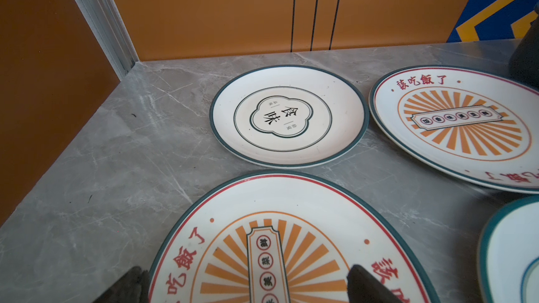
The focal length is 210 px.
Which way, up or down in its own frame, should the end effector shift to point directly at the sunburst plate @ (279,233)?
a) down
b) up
a
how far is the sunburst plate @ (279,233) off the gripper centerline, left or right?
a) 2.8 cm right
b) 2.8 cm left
a
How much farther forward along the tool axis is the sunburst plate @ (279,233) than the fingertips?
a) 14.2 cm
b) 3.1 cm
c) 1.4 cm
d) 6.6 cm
d
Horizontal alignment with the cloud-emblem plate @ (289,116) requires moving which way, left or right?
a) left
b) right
b
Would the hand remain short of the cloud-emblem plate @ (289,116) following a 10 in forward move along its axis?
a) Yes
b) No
b
